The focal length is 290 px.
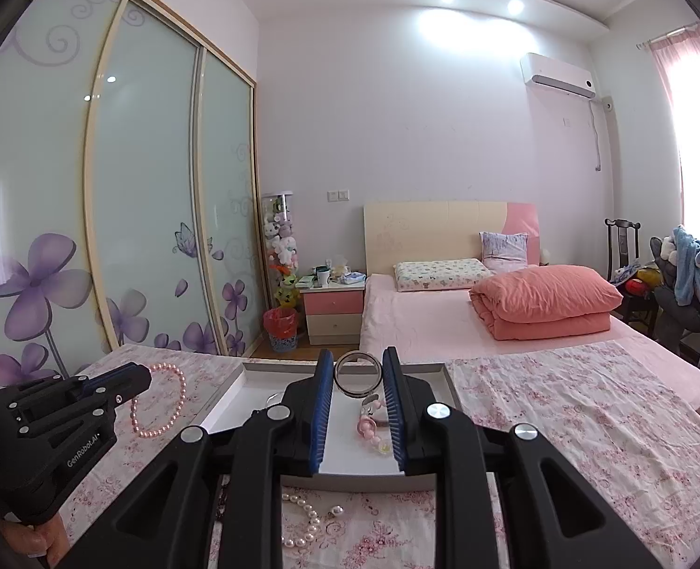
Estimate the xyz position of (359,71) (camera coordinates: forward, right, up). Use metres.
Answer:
(1.961, 0.063, 1.798)

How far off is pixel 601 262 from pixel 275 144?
3331 millimetres

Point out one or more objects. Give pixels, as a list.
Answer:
- pink pearl bracelet [159, 401]
- silver bangle [356, 373]

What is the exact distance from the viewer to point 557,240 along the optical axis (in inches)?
83.55

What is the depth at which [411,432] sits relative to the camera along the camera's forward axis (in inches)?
2.81

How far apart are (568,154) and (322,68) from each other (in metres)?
2.363

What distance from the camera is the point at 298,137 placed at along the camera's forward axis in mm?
2156

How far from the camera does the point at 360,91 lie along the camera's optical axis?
2.009 metres

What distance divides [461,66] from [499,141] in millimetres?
769

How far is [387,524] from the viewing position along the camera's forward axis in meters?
0.192

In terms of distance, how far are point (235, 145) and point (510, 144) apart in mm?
2239

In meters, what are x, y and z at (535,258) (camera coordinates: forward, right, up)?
(2.035, 1.529, 0.212)

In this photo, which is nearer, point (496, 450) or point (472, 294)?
point (496, 450)

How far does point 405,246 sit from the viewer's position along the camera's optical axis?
220.3 cm

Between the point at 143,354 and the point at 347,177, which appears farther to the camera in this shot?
the point at 347,177

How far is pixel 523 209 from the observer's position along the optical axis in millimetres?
2046

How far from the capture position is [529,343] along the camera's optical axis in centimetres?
105.1

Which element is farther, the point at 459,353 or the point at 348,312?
the point at 348,312
